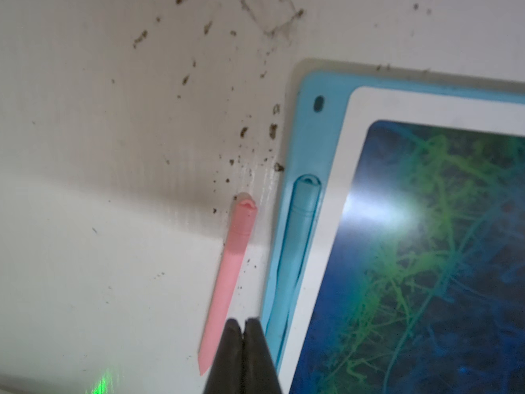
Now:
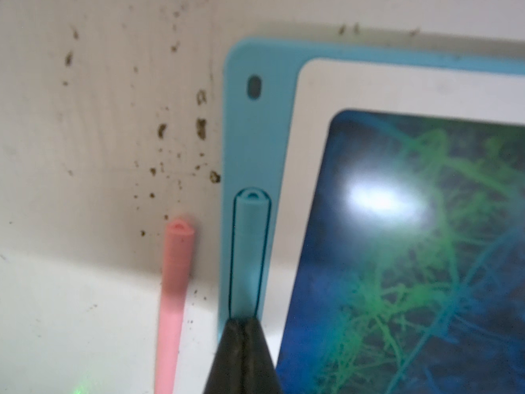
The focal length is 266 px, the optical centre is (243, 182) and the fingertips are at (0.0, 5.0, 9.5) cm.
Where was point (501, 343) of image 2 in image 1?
[487, 302]
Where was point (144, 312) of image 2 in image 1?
[203, 280]
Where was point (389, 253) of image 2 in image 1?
[404, 226]
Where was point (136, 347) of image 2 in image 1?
[190, 312]
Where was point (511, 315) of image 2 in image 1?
[494, 278]
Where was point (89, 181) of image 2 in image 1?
[181, 168]
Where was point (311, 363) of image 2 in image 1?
[337, 322]
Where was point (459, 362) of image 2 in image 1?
[455, 320]
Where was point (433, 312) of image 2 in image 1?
[436, 275]
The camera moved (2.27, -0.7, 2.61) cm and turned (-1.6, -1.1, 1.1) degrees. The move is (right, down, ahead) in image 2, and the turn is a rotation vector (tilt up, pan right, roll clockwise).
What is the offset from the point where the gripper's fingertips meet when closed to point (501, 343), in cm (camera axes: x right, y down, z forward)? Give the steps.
Match in image 1: (487, 302)
Lens distortion: small
Without the rotation = (487, 302) rotated by (1.6, 1.1, -1.1) degrees = (496, 290)
Disparity in y = 290 - 343 = -53 px
Pixels from centre = 290 - 182 = 108 px
Depth = (focal length * move down - pixels from centre * move ahead) / disparity = (266 * (-0.7) - 108 * 2.61) / (-53) = (-186.2 - 281.88) / (-53) = -468.08 / (-53) = 8.8 cm
Right of the camera: about 8.6 cm
Down from the camera: about 5.0 cm
From the fingertips = (right, down, depth) - fingertips = (8.6, 5.0, 8.8) - (0.0, 5.0, 9.5) = (8.6, 0.0, -0.7) cm
Between the fingers? no
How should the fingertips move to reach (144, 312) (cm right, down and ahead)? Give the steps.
Match in image 1: (203, 280)
Lens distortion: small
Without the rotation = (203, 280) rotated by (1.6, 1.1, -1.1) degrees = (210, 272)
Disparity in x = 210 - 144 = 66 px
Pixels from centre = 210 - 243 = -33 px
Depth = (focal length * move right - pixels from centre * move ahead) / disparity = (266 * 2.27 - (-33) * 2.61) / 66 = (603.82 - (-86.13)) / 66 = 689.95 / 66 = 10.5 cm
Right of the camera: about -3.9 cm
Down from the camera: about 4.8 cm
From the fingertips = (right, down, depth) - fingertips = (-3.9, 4.8, 10.5) - (0.0, 5.0, 9.5) = (-3.9, -0.2, 1.0) cm
Between the fingers? maybe
